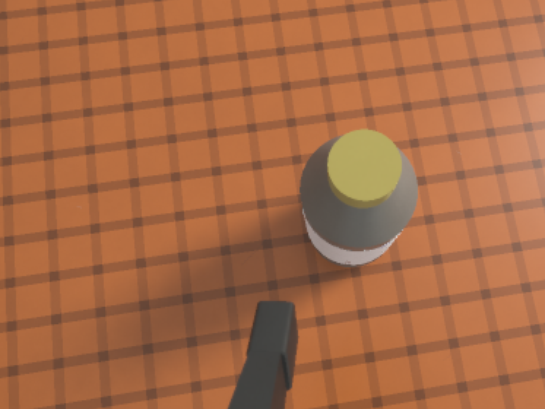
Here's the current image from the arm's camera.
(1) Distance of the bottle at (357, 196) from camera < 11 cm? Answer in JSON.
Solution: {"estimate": false}
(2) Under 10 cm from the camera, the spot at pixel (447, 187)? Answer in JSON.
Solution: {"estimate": false}
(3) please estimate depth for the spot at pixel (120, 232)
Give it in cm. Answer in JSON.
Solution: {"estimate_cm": 32.6}
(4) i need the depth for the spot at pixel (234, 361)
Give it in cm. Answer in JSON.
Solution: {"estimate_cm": 29.9}
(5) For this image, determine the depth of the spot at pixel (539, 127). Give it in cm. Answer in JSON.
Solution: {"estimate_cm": 31.2}
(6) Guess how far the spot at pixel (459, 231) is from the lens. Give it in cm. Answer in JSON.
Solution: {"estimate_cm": 30.1}
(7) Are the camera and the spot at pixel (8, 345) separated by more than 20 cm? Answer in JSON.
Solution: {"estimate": true}
